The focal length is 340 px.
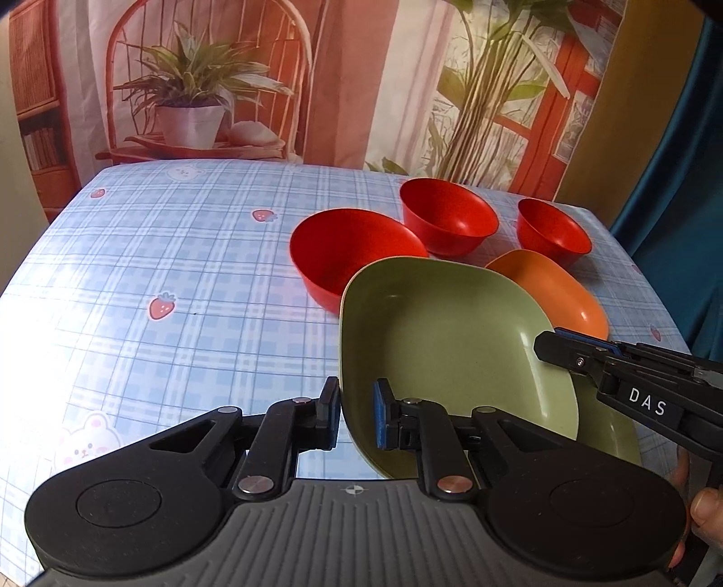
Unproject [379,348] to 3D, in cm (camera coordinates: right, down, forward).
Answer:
(1.4, 2.5, 17.8)

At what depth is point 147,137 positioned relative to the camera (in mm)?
482

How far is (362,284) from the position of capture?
0.185 meters

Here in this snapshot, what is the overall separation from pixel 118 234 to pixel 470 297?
37.2cm

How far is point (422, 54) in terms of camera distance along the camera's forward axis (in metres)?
0.401

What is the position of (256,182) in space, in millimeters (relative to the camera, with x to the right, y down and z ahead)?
(-126, -155, 419)

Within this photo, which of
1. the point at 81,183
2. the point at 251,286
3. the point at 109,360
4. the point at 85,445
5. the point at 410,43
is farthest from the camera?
the point at 81,183

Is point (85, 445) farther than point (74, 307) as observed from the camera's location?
No

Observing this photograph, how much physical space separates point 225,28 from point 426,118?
0.348 m

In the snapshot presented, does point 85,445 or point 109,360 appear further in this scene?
point 109,360

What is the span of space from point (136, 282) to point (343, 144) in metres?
0.402

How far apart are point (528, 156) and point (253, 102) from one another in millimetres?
479

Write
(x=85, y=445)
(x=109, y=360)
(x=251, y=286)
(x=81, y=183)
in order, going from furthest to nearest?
1. (x=81, y=183)
2. (x=251, y=286)
3. (x=109, y=360)
4. (x=85, y=445)

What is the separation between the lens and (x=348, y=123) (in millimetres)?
504

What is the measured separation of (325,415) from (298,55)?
50.0cm

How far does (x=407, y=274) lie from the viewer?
198 millimetres

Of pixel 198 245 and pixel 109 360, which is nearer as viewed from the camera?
pixel 109 360

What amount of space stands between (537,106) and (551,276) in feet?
1.057

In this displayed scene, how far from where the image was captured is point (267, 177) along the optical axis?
0.429 metres

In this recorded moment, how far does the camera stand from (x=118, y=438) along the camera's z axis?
0.637 feet

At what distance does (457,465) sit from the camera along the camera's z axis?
6.5 cm

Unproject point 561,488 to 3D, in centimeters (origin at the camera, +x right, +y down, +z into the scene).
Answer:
(4.2, 3.7, 5.1)

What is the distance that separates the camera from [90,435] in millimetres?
187
